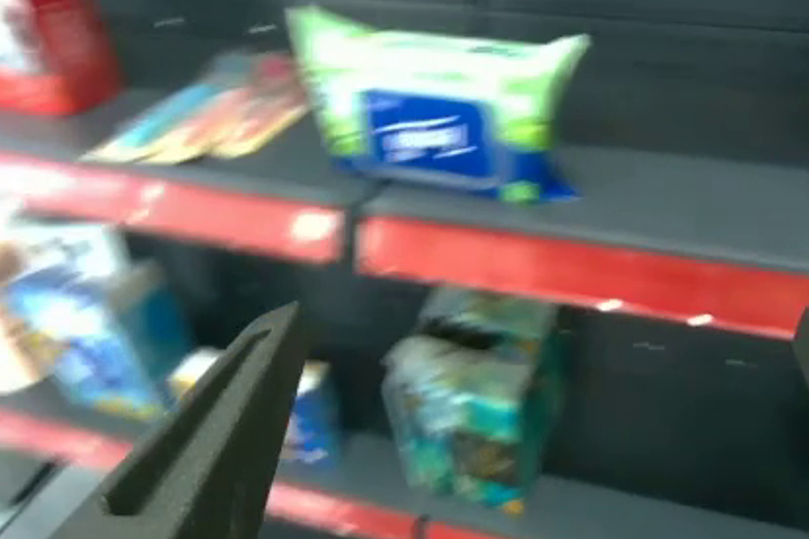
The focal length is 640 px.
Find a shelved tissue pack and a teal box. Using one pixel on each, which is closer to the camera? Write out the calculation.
Shelved tissue pack: pixel (436, 104), depth: about 40.4 cm
Teal box: pixel (471, 389), depth: about 58.2 cm
Compare the depths: 40.4 < 58.2
Closer to the camera: shelved tissue pack
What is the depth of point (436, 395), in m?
0.59
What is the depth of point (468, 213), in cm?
42.4
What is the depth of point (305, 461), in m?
0.72
